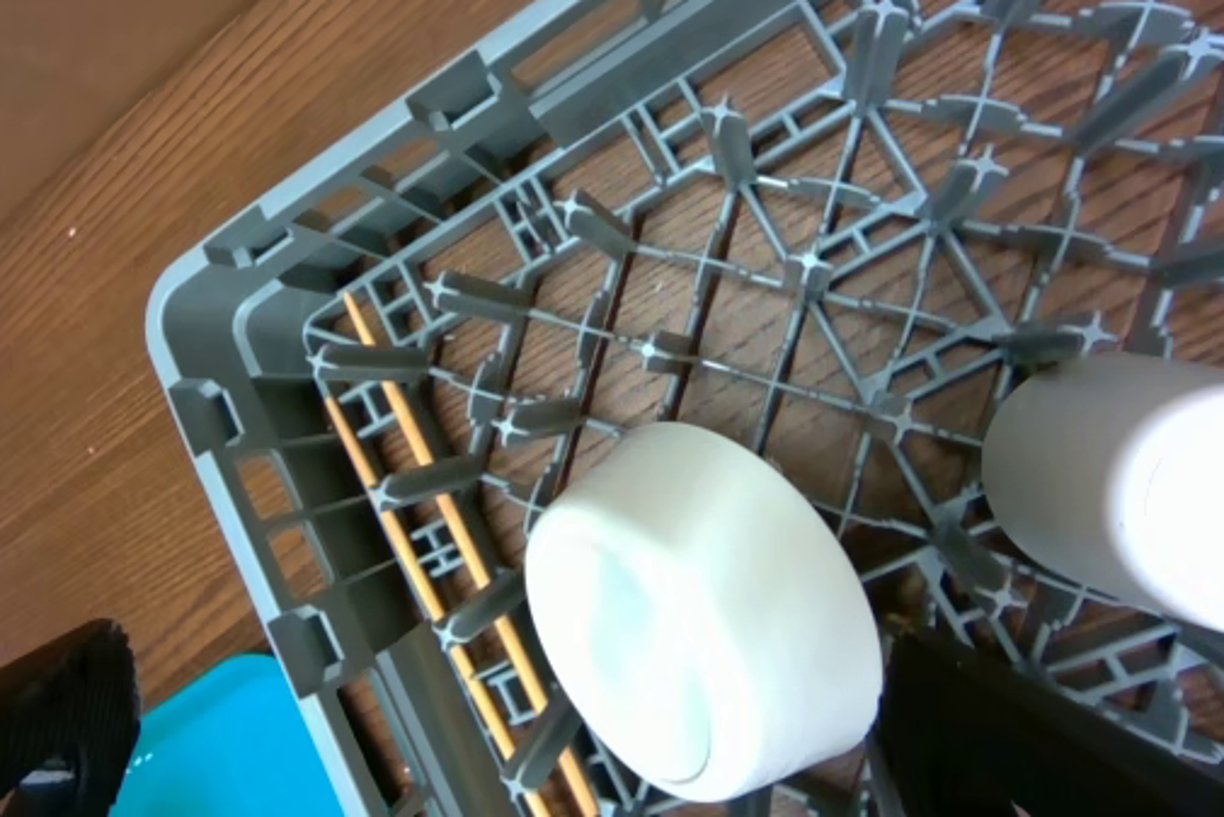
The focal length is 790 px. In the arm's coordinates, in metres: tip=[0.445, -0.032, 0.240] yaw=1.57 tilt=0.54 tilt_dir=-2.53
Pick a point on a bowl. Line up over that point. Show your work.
Bowl: pixel (694, 612)
Going straight down, the gripper lands at: (661, 507)
Error right in the picture ~ 0.011 m
Error up in the picture ~ -0.026 m
Picture right, in the arm's axes = (cos(yaw), sin(yaw)) = (cos(1.57), sin(1.57)) = (0.001, 1.000)
Picture up, in the arm's axes = (-sin(yaw), cos(yaw)) = (-1.000, 0.001)
Move = error right * picture right + error up * picture up = 0.011 * (0.001, 1.000) + (-0.026) * (-1.000, 0.001) = (0.026, 0.011) m
Target = tip + move = (0.445, -0.032) + (0.026, 0.011) = (0.471, -0.021) m
Distance to move = sqrt(0.026**2 + 0.011**2) = 0.028 m
Lined up before the move (within 0.02 m)? 0.028 >= 0.02, so no
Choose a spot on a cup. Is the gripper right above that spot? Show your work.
Cup: pixel (1142, 490)
Going straight down, the gripper lands at: (661, 507)
Error right in the picture ~ 0.110 m
Error up in the picture ~ 0.010 m
Picture right, in the arm's axes = (cos(yaw), sin(yaw)) = (cos(1.57), sin(1.57)) = (0.001, 1.000)
Picture up, in the arm's axes = (-sin(yaw), cos(yaw)) = (-1.000, 0.001)
Move = error right * picture right + error up * picture up = 0.110 * (0.001, 1.000) + 0.010 * (-1.000, 0.001) = (-0.010, 0.110) m
Target = tip + move = (0.445, -0.032) + (-0.010, 0.110) = (0.435, 0.078) m
Distance to move = sqrt((-0.010)**2 + 0.110**2) = 0.110 m
Lined up (within 0.02 m)? 0.110 >= 0.02, so no
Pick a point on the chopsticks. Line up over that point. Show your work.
Chopsticks: pixel (476, 566)
Going straight down, the gripper lands at: (661, 507)
Error right in the picture ~ -0.090 m
Error up in the picture ~ -0.044 m
Picture right, in the arm's axes = (cos(yaw), sin(yaw)) = (cos(1.57), sin(1.57)) = (0.001, 1.000)
Picture up, in the arm's axes = (-sin(yaw), cos(yaw)) = (-1.000, 0.001)
Move = error right * picture right + error up * picture up = -0.090 * (0.001, 1.000) + (-0.044) * (-1.000, 0.001) = (0.044, -0.090) m
Target = tip + move = (0.445, -0.032) + (0.044, -0.090) = (0.489, -0.122) m
Distance to move = sqrt(0.044**2 + (-0.090)**2) = 0.100 m
Lined up before the move (within 0.02 m)? 0.100 >= 0.02, so no
